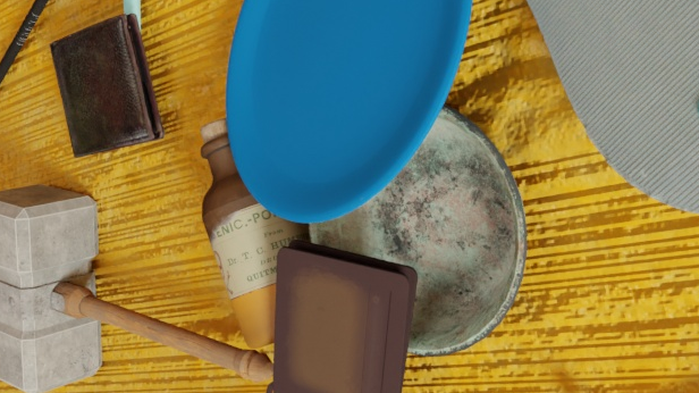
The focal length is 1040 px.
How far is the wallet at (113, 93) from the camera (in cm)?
82.7
